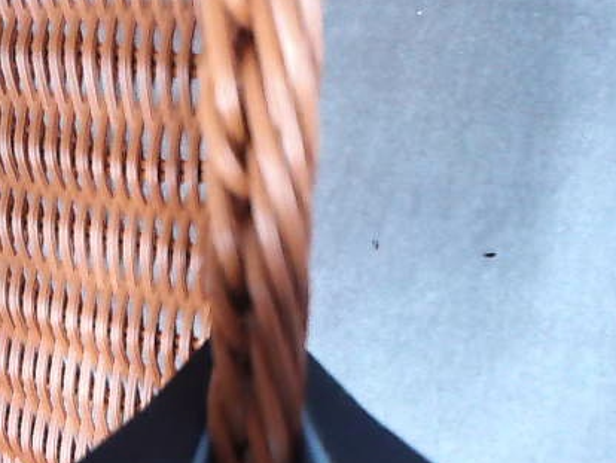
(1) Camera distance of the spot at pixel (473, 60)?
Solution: 0.331 meters
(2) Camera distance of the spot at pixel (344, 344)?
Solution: 0.344 meters
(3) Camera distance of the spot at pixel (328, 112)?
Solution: 0.338 meters
